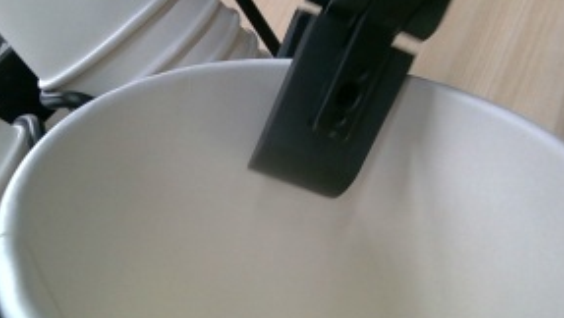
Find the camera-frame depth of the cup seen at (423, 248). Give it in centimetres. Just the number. 10.0
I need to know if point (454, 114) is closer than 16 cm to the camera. Yes
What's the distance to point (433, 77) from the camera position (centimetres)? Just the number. 24.6
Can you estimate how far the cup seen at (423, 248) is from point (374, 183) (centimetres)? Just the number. 1.8
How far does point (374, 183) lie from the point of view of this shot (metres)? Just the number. 0.102
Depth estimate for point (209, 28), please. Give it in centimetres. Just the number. 17.2
